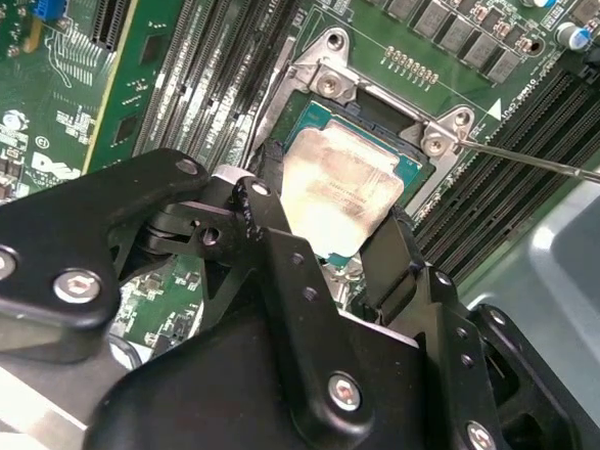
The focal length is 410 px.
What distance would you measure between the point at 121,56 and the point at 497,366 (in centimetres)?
13.0

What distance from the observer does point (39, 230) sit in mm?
65

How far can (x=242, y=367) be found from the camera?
0.214ft

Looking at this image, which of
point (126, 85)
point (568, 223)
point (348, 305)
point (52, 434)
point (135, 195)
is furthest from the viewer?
point (348, 305)

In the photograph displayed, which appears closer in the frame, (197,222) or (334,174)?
(197,222)

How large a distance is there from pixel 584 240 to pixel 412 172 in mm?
79

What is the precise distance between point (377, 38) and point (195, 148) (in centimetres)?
7.8

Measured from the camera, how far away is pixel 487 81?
143mm

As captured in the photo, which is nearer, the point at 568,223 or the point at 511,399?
the point at 511,399

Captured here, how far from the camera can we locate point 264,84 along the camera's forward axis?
0.144 metres

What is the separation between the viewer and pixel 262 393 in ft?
0.207

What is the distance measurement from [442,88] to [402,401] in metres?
0.112

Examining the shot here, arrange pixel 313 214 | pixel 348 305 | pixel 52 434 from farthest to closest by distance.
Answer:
1. pixel 348 305
2. pixel 313 214
3. pixel 52 434

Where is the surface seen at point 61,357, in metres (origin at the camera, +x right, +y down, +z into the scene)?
(-0.034, 0.019, 0.058)

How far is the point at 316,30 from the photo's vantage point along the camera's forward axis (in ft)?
0.441

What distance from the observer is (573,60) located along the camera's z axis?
5.27 inches

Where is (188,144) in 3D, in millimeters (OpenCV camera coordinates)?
(-43, -31, 157)

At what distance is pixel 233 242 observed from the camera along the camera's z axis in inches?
4.25

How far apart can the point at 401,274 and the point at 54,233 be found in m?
0.096

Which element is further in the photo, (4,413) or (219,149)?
(219,149)

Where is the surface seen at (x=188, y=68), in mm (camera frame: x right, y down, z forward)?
(-39, -55, 140)

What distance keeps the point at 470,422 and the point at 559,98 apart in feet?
0.420

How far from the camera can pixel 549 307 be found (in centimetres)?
16.1
